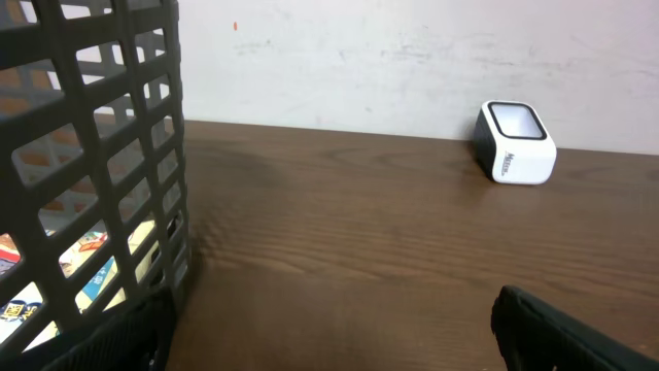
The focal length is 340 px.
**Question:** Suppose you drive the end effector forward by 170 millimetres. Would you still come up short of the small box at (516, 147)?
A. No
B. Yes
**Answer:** B

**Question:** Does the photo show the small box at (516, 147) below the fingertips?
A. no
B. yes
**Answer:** A

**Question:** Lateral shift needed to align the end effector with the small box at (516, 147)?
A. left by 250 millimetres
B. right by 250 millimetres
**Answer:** B

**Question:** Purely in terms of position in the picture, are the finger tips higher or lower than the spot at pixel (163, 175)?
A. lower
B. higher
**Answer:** A

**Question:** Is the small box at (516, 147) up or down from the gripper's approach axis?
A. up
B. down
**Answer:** B

